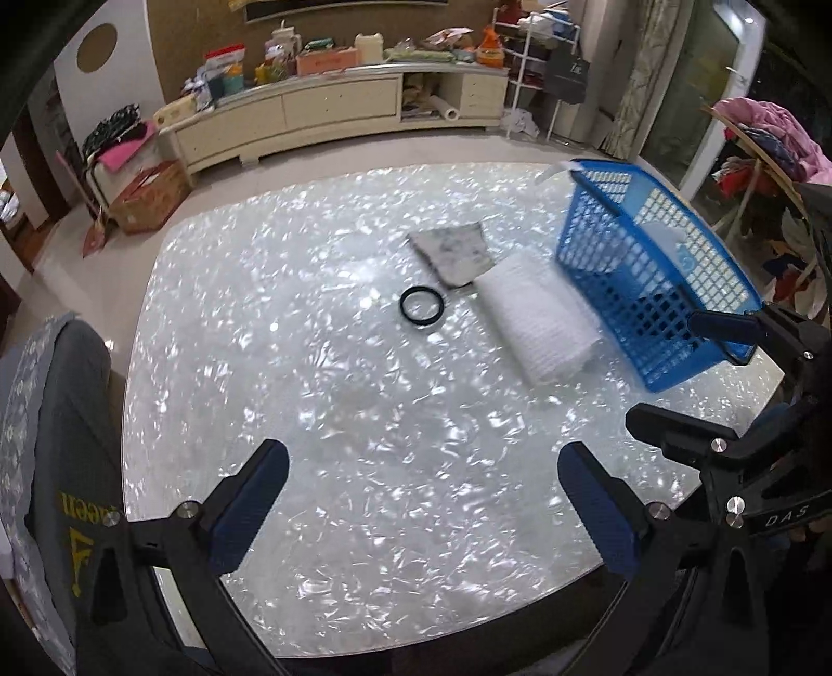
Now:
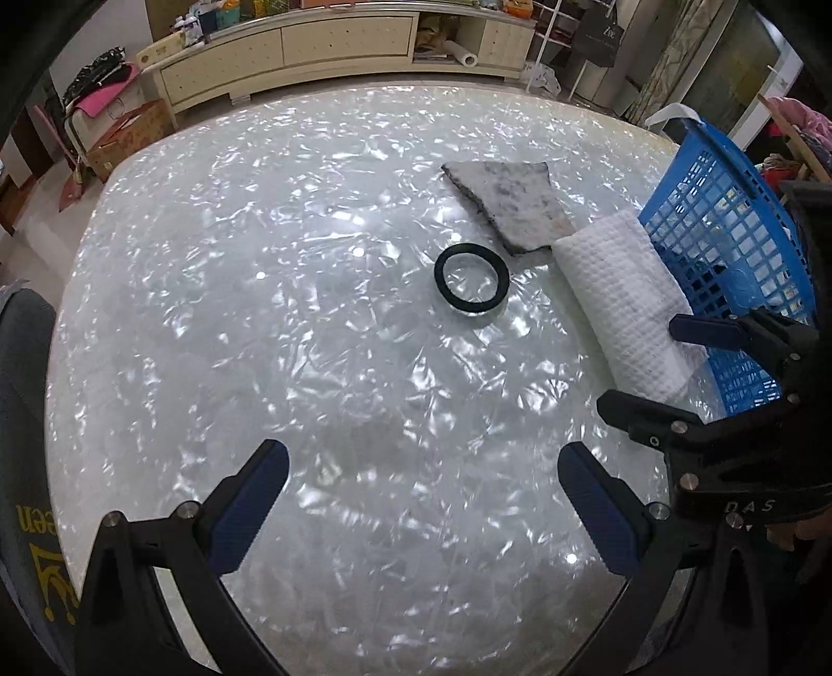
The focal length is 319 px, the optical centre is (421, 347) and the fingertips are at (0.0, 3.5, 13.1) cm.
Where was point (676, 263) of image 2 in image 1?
[592, 279]
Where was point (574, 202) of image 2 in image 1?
[503, 247]
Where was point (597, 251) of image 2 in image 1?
[502, 280]
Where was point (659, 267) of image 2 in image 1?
[552, 284]
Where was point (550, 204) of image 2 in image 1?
[480, 253]
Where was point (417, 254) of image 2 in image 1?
[390, 295]
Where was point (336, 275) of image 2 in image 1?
[341, 310]
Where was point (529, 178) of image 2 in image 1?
[466, 236]
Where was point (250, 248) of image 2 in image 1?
[288, 295]
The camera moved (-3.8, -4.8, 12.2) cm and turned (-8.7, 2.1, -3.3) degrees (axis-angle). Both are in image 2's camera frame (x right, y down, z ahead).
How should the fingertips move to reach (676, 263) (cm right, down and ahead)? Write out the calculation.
In image 1: (592, 279)
Lens distortion: too large to triangulate
Depth by eye: about 20.5 cm
Right of the camera: about 22.3 cm
Down from the camera: about -7.3 cm
From the fingertips = (right, down, depth) - fingertips = (22.3, -7.3, 20.5) - (0.0, 3.5, 13.1) = (22.3, -10.8, 7.4) cm
Would closing now pinch that exact spot? no
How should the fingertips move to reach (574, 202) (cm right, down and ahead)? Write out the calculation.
In image 1: (503, 247)
Lens distortion: too large to triangulate
Depth by eye: about 23.9 cm
Right of the camera: about 13.6 cm
Down from the camera: about -12.9 cm
From the fingertips = (right, down, depth) - fingertips = (13.6, -12.9, 23.9) - (0.0, 3.5, 13.1) = (13.6, -16.4, 10.8) cm
Would closing now pinch that exact spot? no
